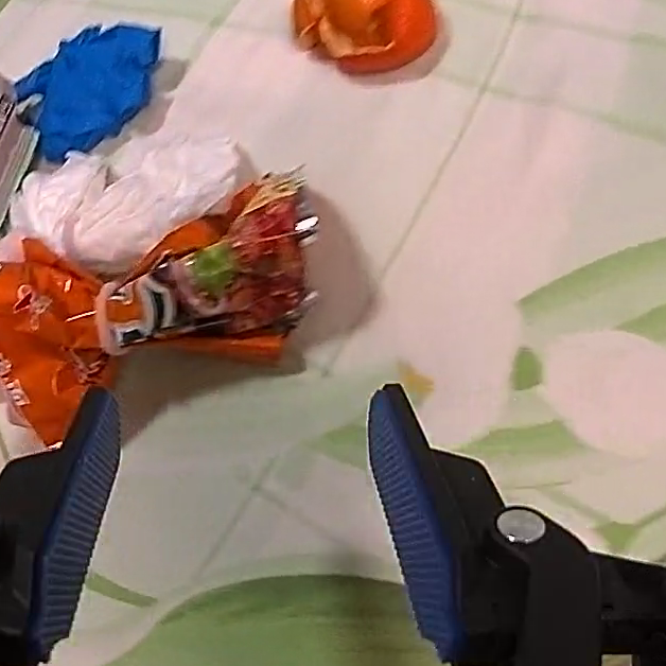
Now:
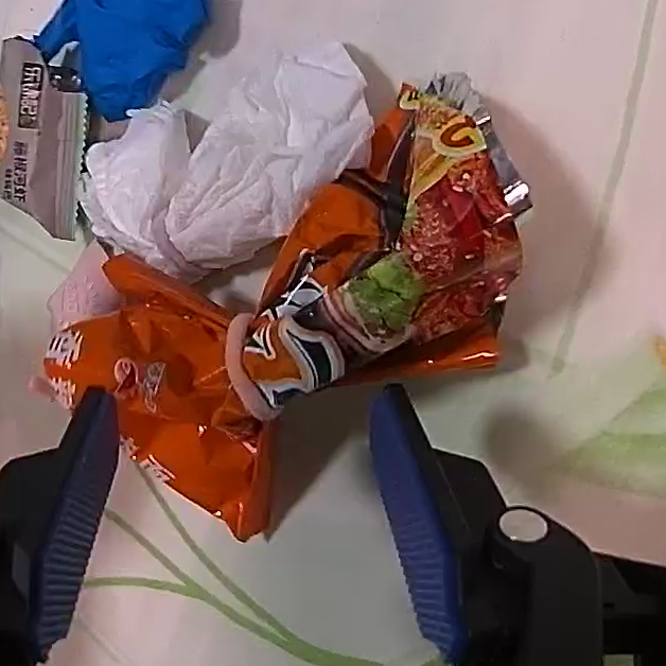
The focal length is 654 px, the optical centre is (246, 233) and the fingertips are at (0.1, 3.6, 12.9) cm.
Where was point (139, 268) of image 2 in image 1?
[46, 248]
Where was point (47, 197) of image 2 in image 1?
out of view
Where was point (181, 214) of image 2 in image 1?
[87, 224]
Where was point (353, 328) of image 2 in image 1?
[186, 286]
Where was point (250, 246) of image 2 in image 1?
[129, 256]
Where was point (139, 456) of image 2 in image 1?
[7, 379]
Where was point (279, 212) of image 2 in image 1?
[156, 234]
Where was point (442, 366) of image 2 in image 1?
[241, 350]
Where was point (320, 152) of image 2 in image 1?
[195, 197]
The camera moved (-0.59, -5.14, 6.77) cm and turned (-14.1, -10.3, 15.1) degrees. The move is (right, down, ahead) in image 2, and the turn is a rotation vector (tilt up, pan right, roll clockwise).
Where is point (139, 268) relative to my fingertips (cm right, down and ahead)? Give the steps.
In image 1: (46, 248)
Lens distortion: small
Without the rotation = (46, 248) rotated by (14.1, 10.3, -15.1) degrees = (156, 124)
Parallax in y = 124 - 268 = -144 px
Pixels from centre = 124 - 233 = -109 px
Depth = (focal length × move down - pixels from centre × move ahead) / parallax = (654 × (-5.14) - (-109) × 6.77) / (-144) = (-3361.56 - (-737.93)) / (-144) = -2623.63 / (-144) = 18.2 cm
Right of the camera = (x - centre x) × depth / focal length = (139 - 246) × 18.2 / 654 = -3.0 cm
Down from the camera = (y - centre y) × depth / focal length = (268 - 233) × 18.2 / 654 = 1.0 cm
Offset = (right, down, depth) - fingertips = (-3.0, 1.0, 18.2) - (0.1, 3.6, 12.9) = (-3.1, -2.6, 5.3) cm
Between the fingers? no
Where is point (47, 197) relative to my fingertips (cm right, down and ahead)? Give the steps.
In image 1: out of view, so can't triangulate
Depth ≈ 24.5 cm
Right of the camera ≈ -7.7 cm
Down from the camera ≈ -1.4 cm
Offset = (right, down, depth) - fingertips = (-7.7, -1.4, 24.5) - (0.1, 3.6, 12.9) = (-7.8, -5.0, 11.6) cm
Between the fingers? no
